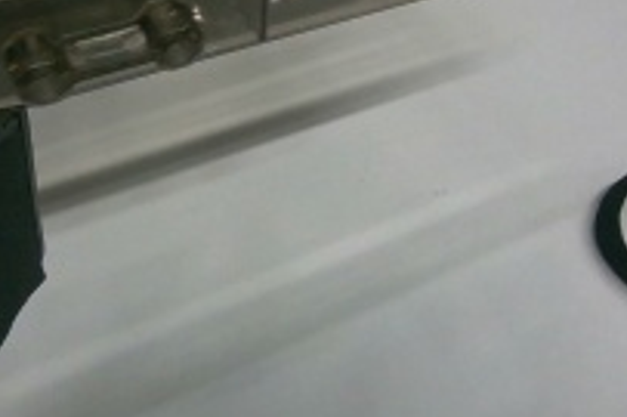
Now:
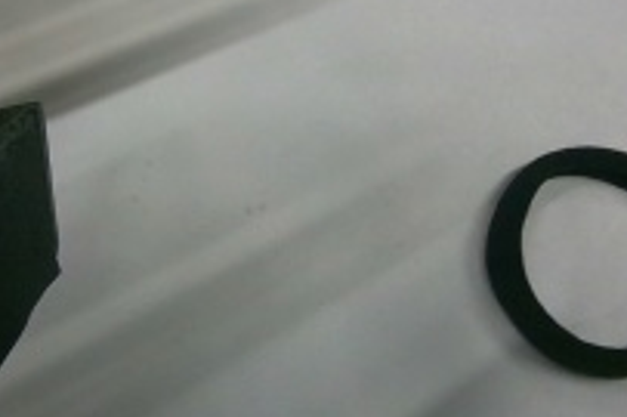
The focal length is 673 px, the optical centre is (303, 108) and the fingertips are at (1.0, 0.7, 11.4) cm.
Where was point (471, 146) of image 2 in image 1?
[583, 164]
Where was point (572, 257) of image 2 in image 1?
out of view
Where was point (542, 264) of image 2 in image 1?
out of view
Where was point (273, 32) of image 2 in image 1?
[439, 88]
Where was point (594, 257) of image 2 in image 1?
out of view
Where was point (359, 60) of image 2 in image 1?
[501, 107]
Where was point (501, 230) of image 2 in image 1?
[605, 215]
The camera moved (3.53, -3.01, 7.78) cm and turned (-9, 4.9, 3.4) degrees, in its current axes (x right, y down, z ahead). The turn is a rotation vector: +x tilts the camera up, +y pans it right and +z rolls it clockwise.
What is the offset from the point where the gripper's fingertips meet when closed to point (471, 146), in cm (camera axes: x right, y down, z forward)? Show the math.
Same point in image 1: (583, 164)
Lens distortion: small
With the camera's turn undone = (583, 164) rotated by (9, -4.9, -3.4) degrees = (517, 43)
Disparity in y = 43 - 146 = -103 px
Pixels from centre = 43 - 108 = -65 px
Depth = (focal length · move down - pixels from centre · move ahead) / disparity = (673 · (-3.01) - (-65) · 7.78) / (-103) = (-2025.73 - (-505.7)) / (-103) = -1520.03 / (-103) = 14.8 cm
Right of the camera = (x - centre x) · depth / focal length = (471 - 303) · 14.8 / 673 = 3.7 cm
Down from the camera = (y - centre y) · depth / focal length = (146 - 108) · 14.8 / 673 = 0.8 cm
From the fingertips = (right, down, depth) - fingertips = (3.7, 0.8, 14.8) - (1.0, 0.7, 11.4) = (2.7, 0.1, 3.4) cm
Between the fingers? no
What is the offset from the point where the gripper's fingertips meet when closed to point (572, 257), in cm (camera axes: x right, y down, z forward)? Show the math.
Same point in image 1: out of view, so can't triangulate
Depth ≈ 13.6 cm
Right of the camera = (x - centre x) · depth / focal length = (572 - 303) · 13.6 / 673 = 5.4 cm
Down from the camera = (y - centre y) · depth / focal length = (257 - 108) · 13.6 / 673 = 3.0 cm
From the fingertips = (right, down, depth) - fingertips = (5.4, 3.0, 13.6) - (1.0, 0.7, 11.4) = (4.4, 2.3, 2.2) cm
Between the fingers? no
